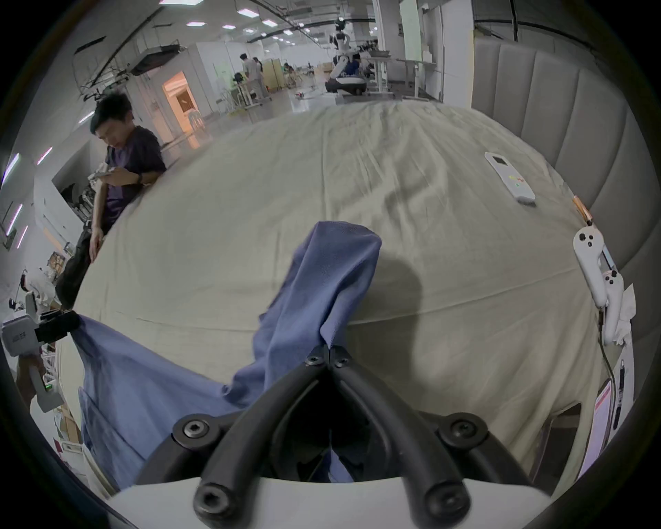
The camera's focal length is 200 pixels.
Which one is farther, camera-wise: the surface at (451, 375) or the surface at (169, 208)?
the surface at (169, 208)
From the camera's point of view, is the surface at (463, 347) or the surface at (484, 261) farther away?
the surface at (484, 261)
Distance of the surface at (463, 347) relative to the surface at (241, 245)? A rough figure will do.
0.30 m
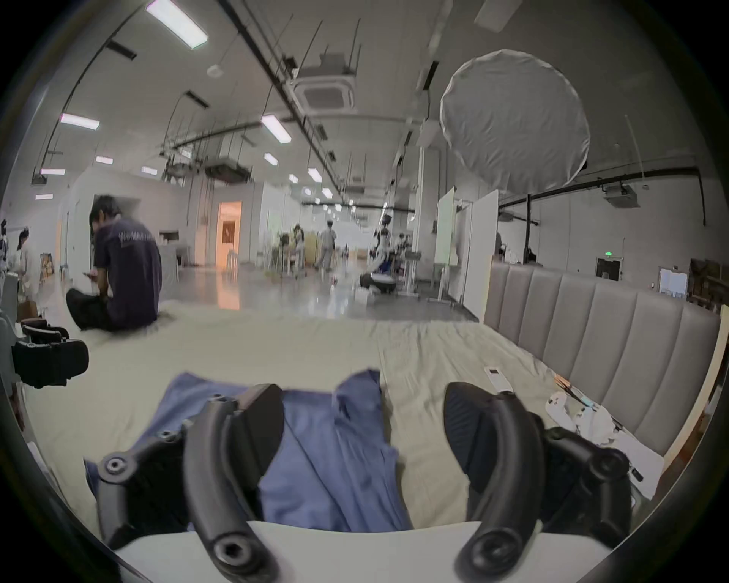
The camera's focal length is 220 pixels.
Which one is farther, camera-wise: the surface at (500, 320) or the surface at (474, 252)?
the surface at (474, 252)
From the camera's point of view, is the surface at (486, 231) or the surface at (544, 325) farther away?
the surface at (486, 231)
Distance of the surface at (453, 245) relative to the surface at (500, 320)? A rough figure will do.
3.35 m
